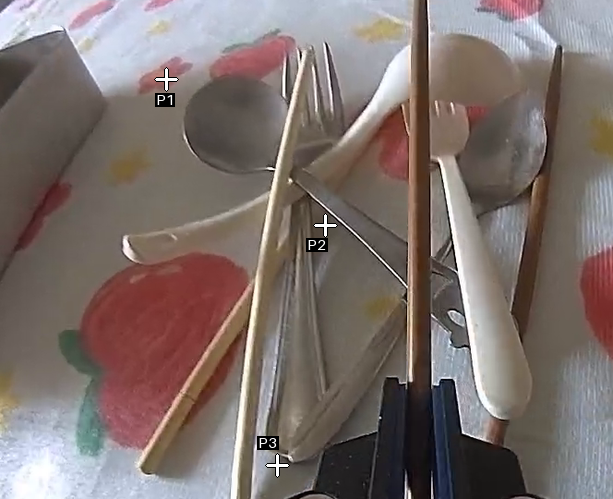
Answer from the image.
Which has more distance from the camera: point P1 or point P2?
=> Point P1
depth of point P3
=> About 151 millimeters
